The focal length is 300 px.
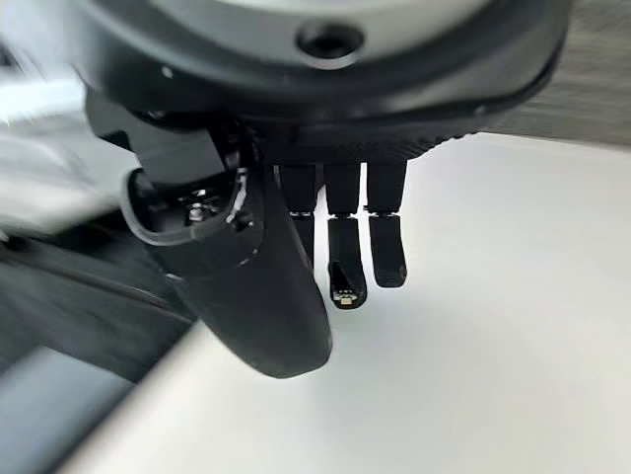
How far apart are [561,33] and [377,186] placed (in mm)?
90

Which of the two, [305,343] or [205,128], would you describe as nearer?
[205,128]

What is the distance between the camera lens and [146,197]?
0.05 meters

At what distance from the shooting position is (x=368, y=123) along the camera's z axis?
49 mm

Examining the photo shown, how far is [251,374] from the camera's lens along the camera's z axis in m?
0.14

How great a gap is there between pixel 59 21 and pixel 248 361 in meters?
0.07

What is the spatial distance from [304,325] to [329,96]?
48 millimetres

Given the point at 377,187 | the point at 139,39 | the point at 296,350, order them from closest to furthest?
the point at 139,39 < the point at 296,350 < the point at 377,187

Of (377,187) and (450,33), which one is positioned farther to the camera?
(377,187)

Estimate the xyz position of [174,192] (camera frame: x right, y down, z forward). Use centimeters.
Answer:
(-2.6, -1.0, 5.4)

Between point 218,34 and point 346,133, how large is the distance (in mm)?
24

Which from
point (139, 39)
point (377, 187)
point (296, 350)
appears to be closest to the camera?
point (139, 39)

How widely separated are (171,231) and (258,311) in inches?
0.92

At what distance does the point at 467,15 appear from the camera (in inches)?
1.59

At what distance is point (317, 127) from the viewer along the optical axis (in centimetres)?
5.0

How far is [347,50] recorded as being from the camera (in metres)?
0.04

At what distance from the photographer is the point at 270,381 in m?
0.13

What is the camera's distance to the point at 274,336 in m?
0.07

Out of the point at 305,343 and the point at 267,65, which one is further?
the point at 305,343

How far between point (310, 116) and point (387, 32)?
0.01m

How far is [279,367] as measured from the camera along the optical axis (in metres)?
0.07

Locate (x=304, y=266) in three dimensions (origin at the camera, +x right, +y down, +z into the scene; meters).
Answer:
(-0.002, 0.004, 0.067)

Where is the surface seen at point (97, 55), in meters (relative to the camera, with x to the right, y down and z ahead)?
(-0.030, -0.026, 0.041)
